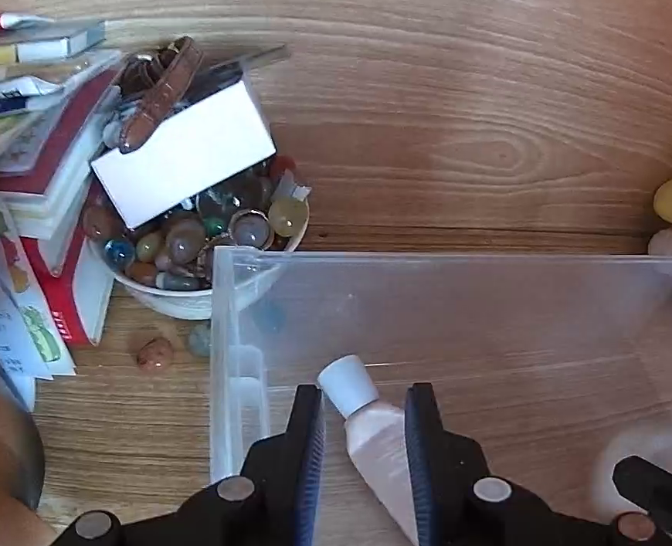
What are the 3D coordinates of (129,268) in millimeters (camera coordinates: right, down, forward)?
(-90, -2, 193)

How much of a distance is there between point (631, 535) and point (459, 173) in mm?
260

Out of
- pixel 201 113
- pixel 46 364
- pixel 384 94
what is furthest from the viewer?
pixel 384 94

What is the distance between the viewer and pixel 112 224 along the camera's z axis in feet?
0.636

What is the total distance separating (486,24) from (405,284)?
0.498 ft

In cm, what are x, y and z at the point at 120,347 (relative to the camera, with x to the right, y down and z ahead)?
(-11.0, 3.7, 22.2)

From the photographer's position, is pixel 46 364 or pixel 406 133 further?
pixel 406 133

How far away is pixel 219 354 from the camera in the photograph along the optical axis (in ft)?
0.458

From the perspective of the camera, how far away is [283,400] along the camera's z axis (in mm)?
210

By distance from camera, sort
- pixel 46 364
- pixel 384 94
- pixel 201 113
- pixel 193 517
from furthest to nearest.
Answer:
pixel 384 94 > pixel 46 364 > pixel 201 113 > pixel 193 517

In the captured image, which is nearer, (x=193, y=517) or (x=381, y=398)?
(x=193, y=517)

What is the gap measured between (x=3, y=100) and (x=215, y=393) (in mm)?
121

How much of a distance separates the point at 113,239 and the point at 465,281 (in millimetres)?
154

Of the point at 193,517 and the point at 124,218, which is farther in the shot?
the point at 124,218

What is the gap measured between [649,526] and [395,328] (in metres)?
0.162

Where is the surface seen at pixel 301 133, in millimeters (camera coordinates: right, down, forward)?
(-20, -79, 260)

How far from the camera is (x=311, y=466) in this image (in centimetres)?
8.9

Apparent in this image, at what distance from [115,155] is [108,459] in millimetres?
130

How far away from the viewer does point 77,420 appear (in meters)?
0.191

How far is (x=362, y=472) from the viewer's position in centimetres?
18.5

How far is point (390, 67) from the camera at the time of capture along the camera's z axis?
0.238 m

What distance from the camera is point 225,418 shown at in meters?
0.124

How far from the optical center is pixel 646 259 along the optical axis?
20.6 centimetres
